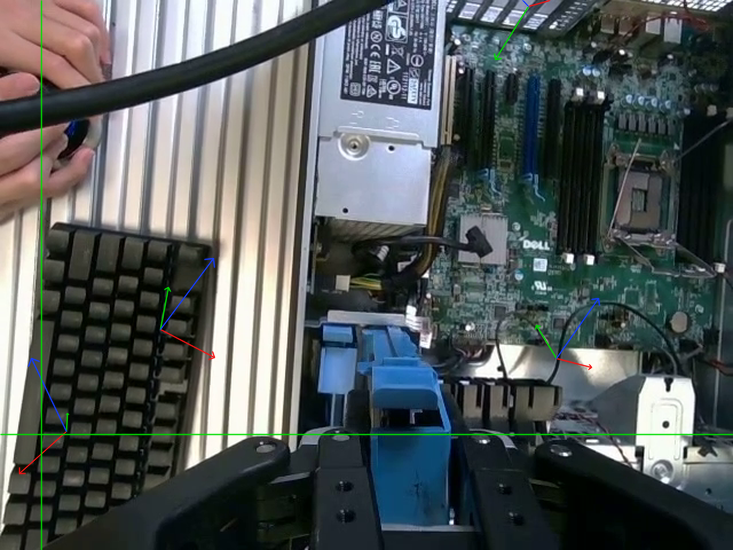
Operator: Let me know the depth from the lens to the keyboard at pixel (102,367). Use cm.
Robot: 35.3
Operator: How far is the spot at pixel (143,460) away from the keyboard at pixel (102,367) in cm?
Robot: 8.1
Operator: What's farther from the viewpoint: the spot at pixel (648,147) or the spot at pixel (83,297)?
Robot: spot at pixel (648,147)
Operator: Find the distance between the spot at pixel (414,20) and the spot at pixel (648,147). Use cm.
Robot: 30.1
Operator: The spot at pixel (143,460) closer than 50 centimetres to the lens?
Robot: yes
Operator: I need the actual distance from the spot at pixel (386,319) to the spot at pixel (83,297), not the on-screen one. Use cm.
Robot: 25.0
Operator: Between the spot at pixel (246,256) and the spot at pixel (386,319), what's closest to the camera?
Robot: spot at pixel (386,319)
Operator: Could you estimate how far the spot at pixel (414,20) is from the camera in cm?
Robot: 24.4
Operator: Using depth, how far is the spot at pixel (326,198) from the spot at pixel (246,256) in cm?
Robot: 18.1
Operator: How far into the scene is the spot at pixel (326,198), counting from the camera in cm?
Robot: 24.0
